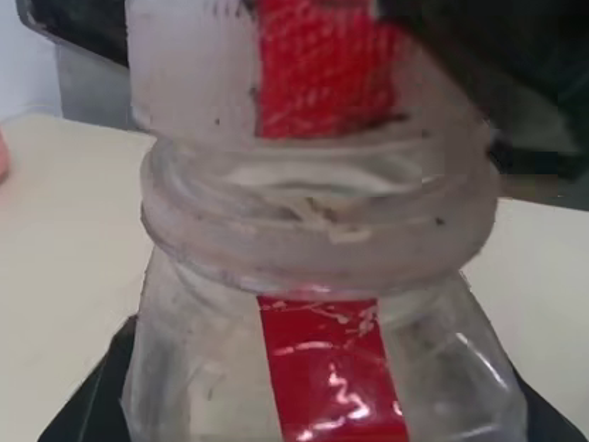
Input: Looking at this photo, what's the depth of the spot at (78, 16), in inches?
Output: 2.9 in
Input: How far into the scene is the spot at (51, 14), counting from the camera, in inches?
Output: 2.8 in
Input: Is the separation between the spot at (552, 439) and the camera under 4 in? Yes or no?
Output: yes
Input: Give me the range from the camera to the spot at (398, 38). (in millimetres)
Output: 60 mm
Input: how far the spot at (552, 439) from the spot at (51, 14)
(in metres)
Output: 0.081 m
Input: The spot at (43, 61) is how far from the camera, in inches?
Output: 33.1 in
